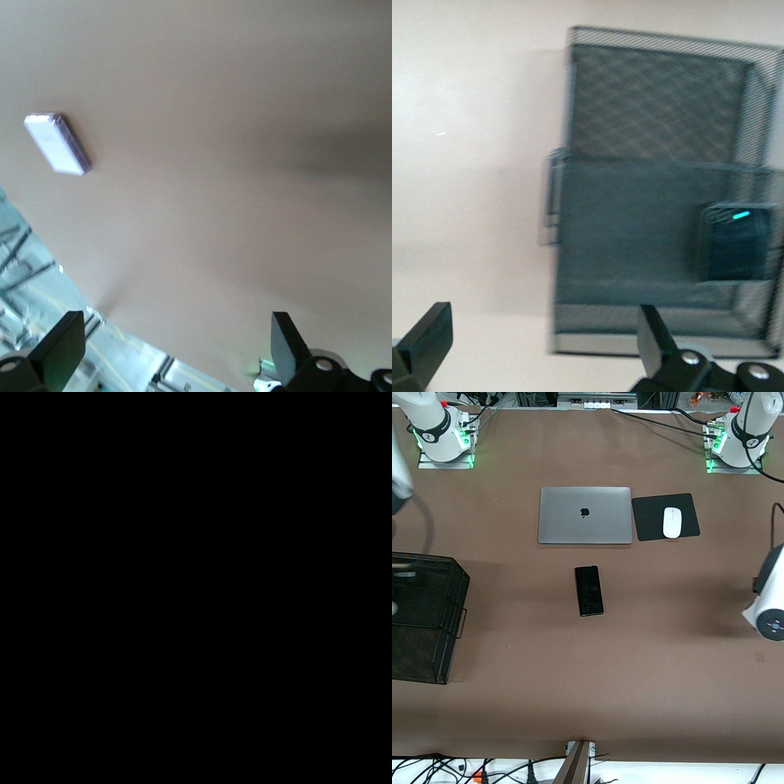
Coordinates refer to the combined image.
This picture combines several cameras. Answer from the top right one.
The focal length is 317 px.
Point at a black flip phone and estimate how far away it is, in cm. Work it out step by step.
Location: (734, 242)
Endpoints: (732, 280), (735, 204)
Size in the image = sqrt((735 - 732)**2 + (280 - 204)**2) = 76 px
Actual size ~ 7.9 cm
Distance from the camera = focal length * actual size / size in the image = 317 * 7.9 / 76 = 33.0 cm
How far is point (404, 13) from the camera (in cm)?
39.0
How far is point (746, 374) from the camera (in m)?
0.10
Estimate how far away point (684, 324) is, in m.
0.37
